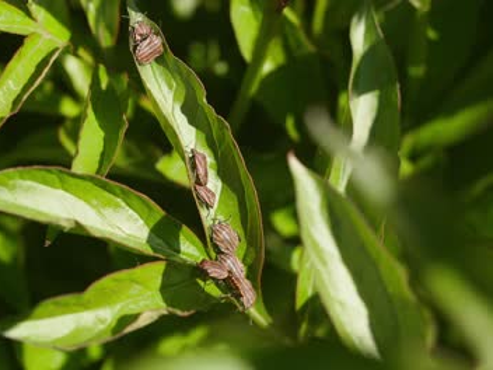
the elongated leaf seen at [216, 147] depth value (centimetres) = 38
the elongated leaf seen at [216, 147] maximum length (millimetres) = 100
